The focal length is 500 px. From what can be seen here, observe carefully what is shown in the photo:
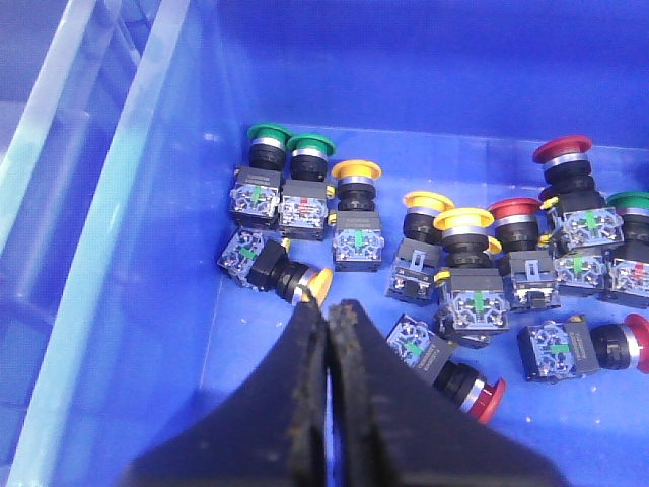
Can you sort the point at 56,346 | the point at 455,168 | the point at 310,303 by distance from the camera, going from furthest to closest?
1. the point at 455,168
2. the point at 56,346
3. the point at 310,303

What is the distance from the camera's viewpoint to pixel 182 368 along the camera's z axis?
29.9cm

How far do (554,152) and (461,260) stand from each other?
0.338 feet

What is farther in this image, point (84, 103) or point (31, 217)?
point (84, 103)

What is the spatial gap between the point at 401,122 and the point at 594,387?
23.4 cm

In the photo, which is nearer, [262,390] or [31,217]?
[262,390]

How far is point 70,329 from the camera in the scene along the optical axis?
0.648ft

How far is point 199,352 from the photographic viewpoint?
32.8 centimetres

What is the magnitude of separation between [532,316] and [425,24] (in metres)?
0.211

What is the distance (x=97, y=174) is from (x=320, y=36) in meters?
0.162

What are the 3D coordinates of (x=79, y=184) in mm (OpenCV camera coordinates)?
(-128, -19, 261)

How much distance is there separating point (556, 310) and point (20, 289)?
1.081ft

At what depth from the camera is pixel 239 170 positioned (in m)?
0.370

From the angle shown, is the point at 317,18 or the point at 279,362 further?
the point at 317,18

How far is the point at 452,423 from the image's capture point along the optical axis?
2.61 inches

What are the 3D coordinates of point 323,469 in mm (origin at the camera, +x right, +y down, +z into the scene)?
(0, 42, 85)

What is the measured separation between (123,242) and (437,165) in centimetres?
26.1

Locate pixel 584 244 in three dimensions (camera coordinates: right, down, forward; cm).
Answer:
(16.7, 1.5, 32.4)

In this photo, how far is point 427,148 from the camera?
408mm

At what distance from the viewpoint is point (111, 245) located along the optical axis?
21.3cm

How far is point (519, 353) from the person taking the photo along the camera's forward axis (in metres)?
0.344

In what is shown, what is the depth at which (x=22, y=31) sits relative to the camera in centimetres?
35.0

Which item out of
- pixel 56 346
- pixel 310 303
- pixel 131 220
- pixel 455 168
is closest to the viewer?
pixel 310 303
